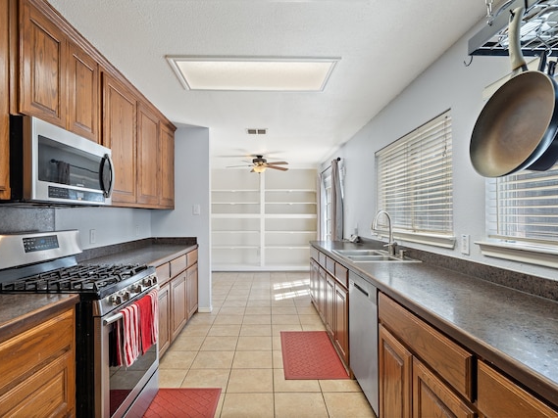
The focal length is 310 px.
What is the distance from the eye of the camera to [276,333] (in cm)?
325

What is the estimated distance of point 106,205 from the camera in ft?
6.92

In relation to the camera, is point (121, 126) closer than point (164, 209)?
Yes

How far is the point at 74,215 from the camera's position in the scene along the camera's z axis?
232 centimetres

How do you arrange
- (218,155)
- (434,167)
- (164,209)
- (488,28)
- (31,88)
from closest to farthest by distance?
(488,28)
(31,88)
(434,167)
(164,209)
(218,155)

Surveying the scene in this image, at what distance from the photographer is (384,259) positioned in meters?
2.72

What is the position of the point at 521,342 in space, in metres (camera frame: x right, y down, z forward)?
(0.70, 0.38, 0.91)

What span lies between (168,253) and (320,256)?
5.49 feet

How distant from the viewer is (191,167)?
3.87 m

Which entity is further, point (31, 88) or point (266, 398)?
point (266, 398)

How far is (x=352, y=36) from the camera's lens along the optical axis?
187 cm

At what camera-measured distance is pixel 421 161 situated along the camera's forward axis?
253 cm

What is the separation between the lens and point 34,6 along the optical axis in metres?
1.51

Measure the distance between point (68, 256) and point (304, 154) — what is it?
4.27 meters

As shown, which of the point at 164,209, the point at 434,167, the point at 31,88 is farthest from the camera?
the point at 164,209

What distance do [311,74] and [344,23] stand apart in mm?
836

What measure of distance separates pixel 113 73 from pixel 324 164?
15.4ft

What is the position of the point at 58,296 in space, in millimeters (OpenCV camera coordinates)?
(-1004, 397, 1367)

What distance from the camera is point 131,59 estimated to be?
2115 millimetres

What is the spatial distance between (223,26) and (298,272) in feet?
18.1

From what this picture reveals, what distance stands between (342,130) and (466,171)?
91.1 inches

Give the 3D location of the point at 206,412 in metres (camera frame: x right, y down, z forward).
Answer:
(-0.47, 1.30, 1.95)

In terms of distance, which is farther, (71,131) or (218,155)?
(218,155)
